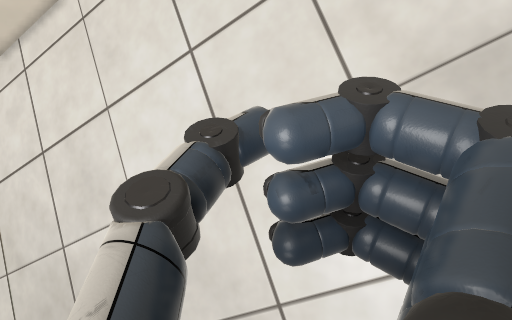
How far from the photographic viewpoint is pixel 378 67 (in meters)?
0.602

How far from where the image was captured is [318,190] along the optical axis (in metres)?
0.096

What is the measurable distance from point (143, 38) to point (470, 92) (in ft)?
2.446

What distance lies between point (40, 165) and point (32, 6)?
19.22 inches

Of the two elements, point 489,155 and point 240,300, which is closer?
point 489,155

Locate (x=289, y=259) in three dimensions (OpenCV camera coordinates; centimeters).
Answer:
(1.1, 3.3, 11.0)

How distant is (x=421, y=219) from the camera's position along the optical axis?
0.088 metres

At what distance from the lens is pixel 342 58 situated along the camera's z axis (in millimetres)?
631

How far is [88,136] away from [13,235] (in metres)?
0.457

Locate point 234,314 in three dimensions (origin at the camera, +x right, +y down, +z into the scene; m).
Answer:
(-0.046, 0.328, 0.705)

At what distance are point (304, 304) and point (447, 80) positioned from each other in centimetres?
47.6

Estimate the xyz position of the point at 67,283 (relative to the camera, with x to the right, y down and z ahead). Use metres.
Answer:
(-0.535, 0.351, 0.943)

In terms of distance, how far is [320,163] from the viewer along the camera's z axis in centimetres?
10.3

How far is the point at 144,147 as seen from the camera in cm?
84.1

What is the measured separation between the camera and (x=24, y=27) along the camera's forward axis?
3.546 ft

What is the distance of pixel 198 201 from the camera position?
9.9cm

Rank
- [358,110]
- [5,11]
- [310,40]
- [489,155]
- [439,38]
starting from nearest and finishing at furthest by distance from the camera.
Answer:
[489,155]
[358,110]
[439,38]
[310,40]
[5,11]

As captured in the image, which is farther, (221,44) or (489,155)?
(221,44)

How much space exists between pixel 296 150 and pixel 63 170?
1.065 meters

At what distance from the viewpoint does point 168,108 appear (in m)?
0.813

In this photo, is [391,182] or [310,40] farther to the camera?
[310,40]

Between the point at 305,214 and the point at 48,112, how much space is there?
45.05 inches

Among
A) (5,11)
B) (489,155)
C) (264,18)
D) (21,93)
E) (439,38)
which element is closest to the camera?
(489,155)
